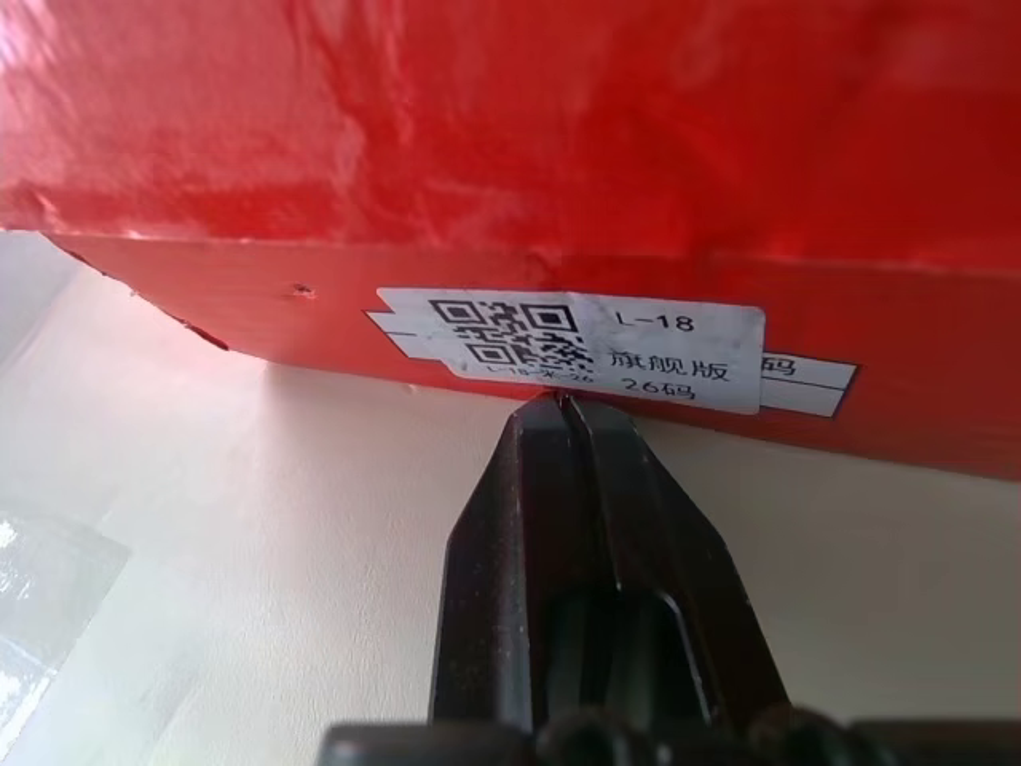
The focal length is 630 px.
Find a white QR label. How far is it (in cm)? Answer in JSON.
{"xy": [575, 345], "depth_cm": 7.7}
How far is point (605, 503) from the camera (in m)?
0.066
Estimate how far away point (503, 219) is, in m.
0.063
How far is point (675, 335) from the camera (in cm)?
6.9
